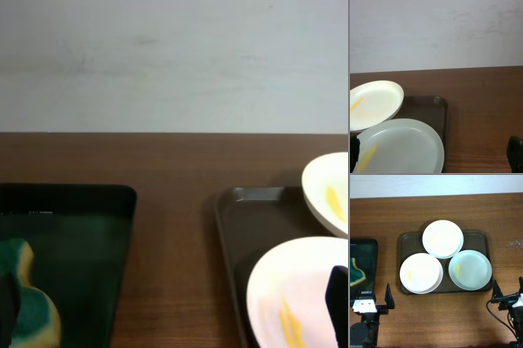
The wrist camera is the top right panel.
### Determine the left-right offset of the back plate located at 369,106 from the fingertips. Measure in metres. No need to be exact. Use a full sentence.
The sideways correction needed to align the end effector with the back plate located at 369,106 is 0.18m to the left.

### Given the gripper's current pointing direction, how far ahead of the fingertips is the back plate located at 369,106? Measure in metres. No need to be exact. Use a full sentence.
The forward offset of the back plate located at 369,106 from the gripper's fingertips along the gripper's pointing direction is 0.29m.

